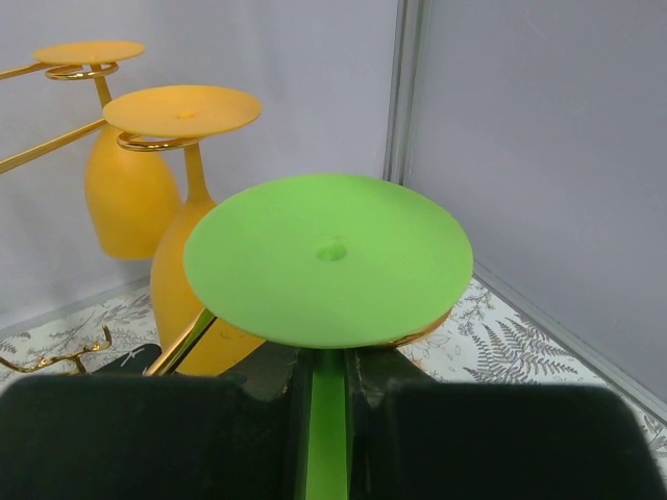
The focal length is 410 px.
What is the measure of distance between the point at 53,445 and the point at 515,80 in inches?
20.51

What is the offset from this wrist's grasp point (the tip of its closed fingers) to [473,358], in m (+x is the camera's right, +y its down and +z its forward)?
(0.149, 0.090, 0.276)

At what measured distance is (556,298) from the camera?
502 millimetres

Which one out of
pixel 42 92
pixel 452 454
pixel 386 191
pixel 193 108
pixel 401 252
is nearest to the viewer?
pixel 452 454

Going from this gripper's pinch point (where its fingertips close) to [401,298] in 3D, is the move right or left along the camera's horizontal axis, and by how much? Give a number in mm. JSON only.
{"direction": "right", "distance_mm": 19}

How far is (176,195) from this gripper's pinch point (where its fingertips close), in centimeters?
27.5

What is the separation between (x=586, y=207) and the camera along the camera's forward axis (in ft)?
1.419

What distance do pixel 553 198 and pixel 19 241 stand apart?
1.944 ft

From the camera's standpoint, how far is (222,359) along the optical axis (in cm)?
26.1

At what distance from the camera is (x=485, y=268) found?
574 mm

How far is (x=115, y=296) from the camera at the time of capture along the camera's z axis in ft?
1.625

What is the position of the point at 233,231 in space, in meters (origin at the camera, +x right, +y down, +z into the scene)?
(-0.028, -0.007, 0.110)

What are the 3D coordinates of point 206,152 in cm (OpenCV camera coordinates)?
(-15.7, -12.5, 49.1)

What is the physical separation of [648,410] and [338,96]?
0.500 m

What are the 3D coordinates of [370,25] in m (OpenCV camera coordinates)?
(0.044, -0.296, 0.517)

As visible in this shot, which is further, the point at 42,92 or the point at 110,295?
the point at 110,295

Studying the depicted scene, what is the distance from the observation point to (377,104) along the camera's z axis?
0.596 meters

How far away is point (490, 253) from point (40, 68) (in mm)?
533

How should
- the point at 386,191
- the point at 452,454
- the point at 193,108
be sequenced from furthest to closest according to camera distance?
the point at 193,108 → the point at 386,191 → the point at 452,454

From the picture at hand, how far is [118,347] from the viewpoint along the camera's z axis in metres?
0.436

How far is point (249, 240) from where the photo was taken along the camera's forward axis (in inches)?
4.24

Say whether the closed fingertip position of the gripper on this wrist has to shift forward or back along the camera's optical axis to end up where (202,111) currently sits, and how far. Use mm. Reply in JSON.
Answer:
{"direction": "forward", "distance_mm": 56}

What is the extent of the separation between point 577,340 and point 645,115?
23.9 cm

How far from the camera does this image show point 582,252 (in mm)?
454

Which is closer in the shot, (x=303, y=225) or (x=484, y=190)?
(x=303, y=225)

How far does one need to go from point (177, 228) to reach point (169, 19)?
27.5 centimetres

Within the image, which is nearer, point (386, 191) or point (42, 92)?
point (386, 191)
